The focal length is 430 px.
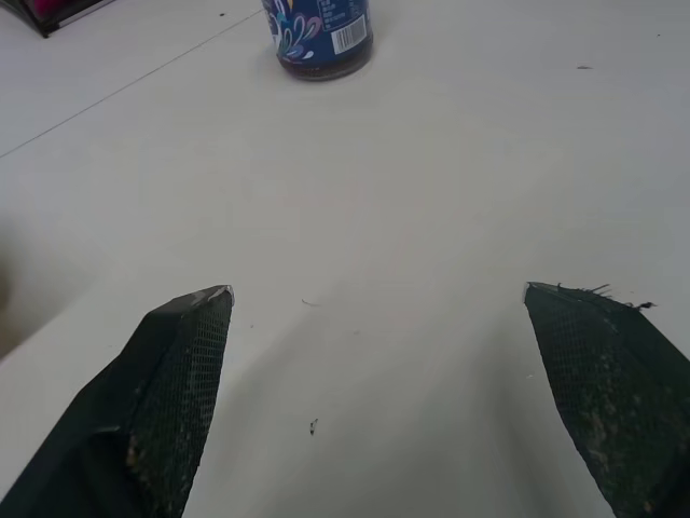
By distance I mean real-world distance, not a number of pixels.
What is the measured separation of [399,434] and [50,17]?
18.01 inches

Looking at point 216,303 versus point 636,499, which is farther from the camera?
point 216,303

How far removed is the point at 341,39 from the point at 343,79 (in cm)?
2.2

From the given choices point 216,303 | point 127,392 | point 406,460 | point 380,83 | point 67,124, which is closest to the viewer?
point 127,392

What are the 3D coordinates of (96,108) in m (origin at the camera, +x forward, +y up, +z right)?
(0.271, 0.099, -0.159)

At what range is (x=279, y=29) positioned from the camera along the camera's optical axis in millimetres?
223

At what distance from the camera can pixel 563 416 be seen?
84mm

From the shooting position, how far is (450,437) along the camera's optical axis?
0.117m

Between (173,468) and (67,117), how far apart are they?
0.284m

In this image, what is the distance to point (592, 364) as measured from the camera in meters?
0.075

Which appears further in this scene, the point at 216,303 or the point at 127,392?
the point at 216,303

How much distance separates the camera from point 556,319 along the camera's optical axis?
0.289ft

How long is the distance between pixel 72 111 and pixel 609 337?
0.321 meters

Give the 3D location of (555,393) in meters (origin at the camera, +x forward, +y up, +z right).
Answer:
(0.087, -0.027, 0.043)

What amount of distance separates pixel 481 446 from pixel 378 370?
3.7 centimetres

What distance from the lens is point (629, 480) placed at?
6.6 cm

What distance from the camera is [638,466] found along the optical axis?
0.064 m

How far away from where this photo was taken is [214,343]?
3.52 inches

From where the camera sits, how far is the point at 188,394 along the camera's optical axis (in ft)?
0.242

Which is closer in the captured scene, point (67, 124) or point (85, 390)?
point (85, 390)

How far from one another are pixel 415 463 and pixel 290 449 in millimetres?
35

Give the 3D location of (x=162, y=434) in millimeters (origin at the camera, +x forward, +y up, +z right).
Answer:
(64, -26, -28)

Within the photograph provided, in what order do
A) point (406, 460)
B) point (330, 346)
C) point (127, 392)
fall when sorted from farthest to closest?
point (330, 346) → point (406, 460) → point (127, 392)
